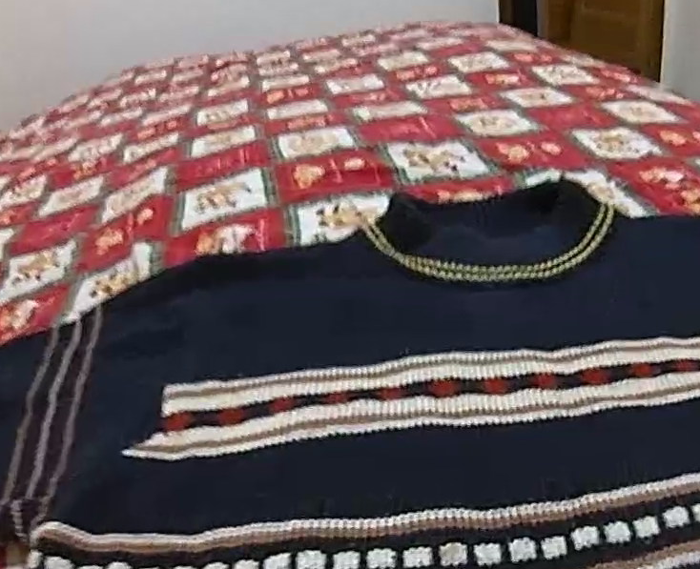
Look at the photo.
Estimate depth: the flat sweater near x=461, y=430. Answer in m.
Depth: 0.239 metres.
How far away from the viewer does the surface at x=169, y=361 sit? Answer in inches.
Depth: 11.9 inches.
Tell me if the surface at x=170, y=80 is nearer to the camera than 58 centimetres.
No.
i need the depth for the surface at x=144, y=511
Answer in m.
About 0.216 metres from the camera.
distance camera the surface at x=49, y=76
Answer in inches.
Depth: 69.9 inches.
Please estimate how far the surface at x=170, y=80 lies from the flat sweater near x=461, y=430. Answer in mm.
Straight line: 1186 millimetres.
